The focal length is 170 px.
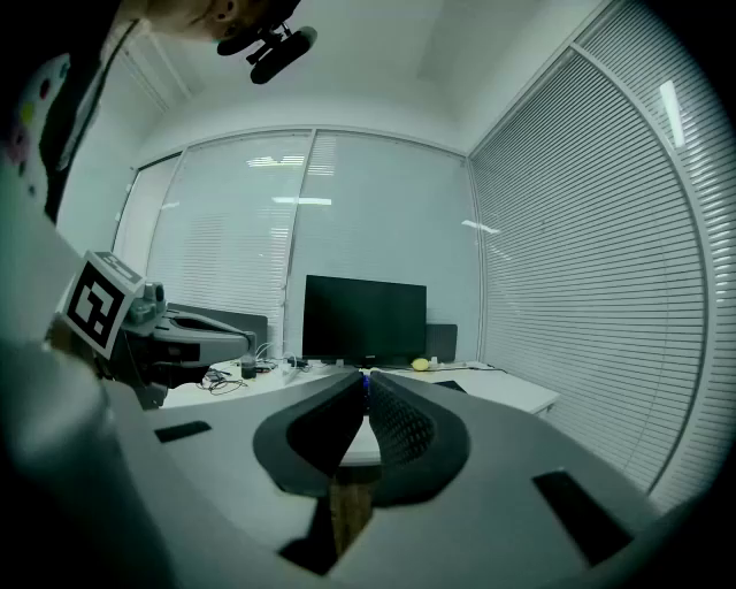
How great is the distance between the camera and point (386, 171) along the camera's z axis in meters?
1.07

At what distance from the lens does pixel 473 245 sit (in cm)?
110.5

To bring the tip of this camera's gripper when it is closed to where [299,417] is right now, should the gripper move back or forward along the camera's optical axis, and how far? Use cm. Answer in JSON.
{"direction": "back", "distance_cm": 5.3}

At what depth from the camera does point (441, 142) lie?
1142 mm

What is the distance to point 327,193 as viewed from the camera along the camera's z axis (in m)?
1.02

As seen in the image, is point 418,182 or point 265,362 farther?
point 418,182

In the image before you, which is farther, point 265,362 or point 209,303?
point 209,303

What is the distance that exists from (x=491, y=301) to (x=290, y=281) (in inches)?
50.25

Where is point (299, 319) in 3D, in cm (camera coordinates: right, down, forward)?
(-39.3, 16.0, 94.6)

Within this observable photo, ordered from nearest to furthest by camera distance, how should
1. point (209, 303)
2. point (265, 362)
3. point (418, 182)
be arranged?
1. point (265, 362)
2. point (209, 303)
3. point (418, 182)

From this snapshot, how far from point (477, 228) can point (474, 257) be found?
0.23 metres

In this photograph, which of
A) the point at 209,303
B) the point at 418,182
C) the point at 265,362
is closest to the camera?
the point at 265,362

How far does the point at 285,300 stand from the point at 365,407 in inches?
37.61

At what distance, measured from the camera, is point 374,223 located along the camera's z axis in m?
1.04

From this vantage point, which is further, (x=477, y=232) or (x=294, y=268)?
(x=477, y=232)

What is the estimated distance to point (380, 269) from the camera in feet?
3.34

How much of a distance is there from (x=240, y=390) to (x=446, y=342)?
106.2 cm

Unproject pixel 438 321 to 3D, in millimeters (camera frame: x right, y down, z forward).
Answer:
(439, 190, 1038)

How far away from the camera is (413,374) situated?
842mm

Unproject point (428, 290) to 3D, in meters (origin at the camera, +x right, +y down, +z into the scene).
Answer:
(0.370, -0.004, 1.044)

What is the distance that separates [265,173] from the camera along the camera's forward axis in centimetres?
98.1

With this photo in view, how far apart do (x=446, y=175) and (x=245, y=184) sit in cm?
148.3

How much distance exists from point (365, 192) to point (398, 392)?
46.84 inches

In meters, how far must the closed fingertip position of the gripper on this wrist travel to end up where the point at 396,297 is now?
0.77

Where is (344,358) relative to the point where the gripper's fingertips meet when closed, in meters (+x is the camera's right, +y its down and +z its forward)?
(-0.102, 0.249, 0.643)

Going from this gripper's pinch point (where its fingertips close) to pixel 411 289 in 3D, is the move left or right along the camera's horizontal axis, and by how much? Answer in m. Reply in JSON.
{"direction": "right", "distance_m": 0.228}

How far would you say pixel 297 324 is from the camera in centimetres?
94.1
